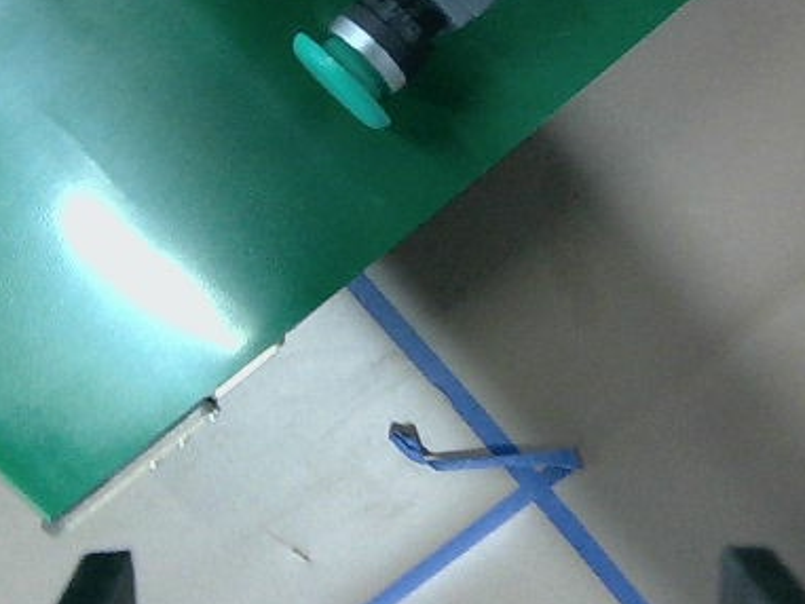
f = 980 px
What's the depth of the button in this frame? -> 0.311 m
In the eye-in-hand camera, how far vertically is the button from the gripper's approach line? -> up by 0.102 m
